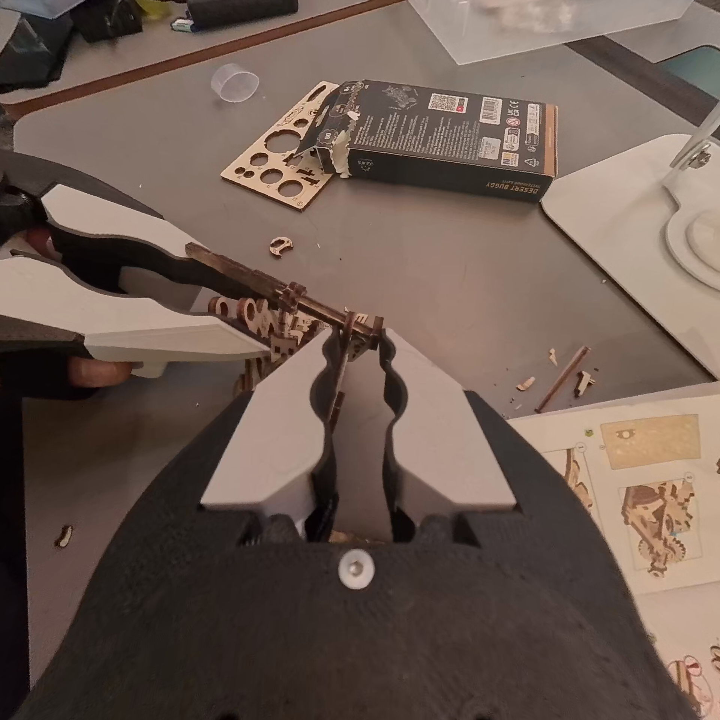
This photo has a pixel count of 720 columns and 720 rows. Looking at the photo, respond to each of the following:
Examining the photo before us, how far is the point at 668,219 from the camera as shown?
0.219m

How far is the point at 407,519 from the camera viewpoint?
0.158m

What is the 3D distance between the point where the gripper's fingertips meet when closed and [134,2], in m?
0.557

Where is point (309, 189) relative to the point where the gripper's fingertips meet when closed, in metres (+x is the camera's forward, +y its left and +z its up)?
(0.103, 0.043, 0.130)

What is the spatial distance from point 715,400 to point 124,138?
49.1cm

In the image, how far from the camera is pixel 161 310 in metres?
0.121

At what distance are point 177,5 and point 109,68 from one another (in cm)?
15.5

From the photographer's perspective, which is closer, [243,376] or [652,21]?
[243,376]

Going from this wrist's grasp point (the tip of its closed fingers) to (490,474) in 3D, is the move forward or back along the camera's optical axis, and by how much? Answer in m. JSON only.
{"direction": "back", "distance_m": 0.083}

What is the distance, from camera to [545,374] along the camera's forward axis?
187 mm

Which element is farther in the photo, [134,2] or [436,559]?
[134,2]

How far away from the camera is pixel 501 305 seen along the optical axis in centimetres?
20.7

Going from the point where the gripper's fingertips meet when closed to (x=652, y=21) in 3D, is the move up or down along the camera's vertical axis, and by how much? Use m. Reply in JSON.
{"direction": "up", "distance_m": 0.360}

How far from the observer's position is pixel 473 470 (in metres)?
0.070

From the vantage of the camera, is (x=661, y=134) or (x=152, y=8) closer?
(x=661, y=134)

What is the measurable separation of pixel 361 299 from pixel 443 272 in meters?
0.064

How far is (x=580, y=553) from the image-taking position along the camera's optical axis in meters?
0.055

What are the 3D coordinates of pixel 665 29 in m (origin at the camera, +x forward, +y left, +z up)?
(0.335, -0.338, 0.366)

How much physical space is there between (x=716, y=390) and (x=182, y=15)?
0.670m

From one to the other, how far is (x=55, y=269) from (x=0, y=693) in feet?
0.638

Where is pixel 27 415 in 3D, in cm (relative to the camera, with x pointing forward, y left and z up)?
(19.0, 20.9, -3.5)

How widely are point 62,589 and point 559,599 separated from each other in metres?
0.224

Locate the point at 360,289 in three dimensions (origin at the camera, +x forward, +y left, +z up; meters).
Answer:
(0.218, -0.001, 0.051)

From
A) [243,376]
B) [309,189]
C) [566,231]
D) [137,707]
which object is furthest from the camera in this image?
[309,189]

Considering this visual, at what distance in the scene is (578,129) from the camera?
0.903 ft

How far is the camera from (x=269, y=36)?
37.3 cm

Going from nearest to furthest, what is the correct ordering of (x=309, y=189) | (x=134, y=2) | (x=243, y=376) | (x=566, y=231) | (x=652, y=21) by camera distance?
(x=243, y=376) < (x=566, y=231) < (x=309, y=189) < (x=652, y=21) < (x=134, y=2)
